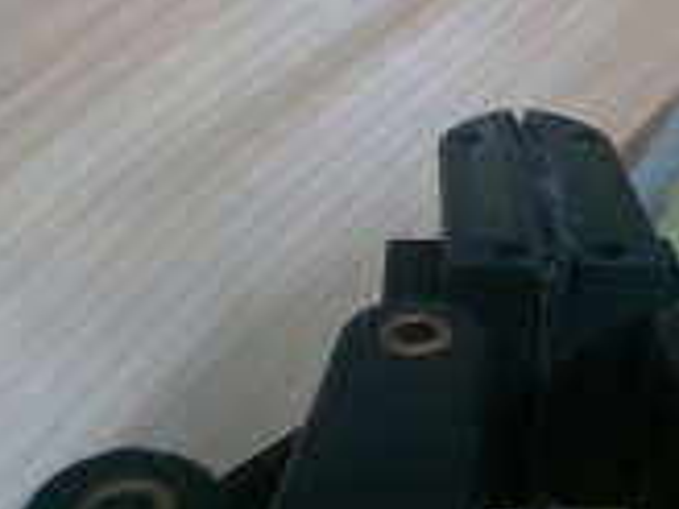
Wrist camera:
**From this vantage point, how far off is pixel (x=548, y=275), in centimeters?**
8.1 cm

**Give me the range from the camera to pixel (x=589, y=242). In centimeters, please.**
8.3 cm

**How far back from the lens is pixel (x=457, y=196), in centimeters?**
9.4 cm

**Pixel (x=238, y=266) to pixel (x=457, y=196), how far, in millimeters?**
94 mm

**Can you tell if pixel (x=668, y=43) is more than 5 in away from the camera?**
Yes

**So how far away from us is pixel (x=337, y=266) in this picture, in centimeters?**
18.2 cm

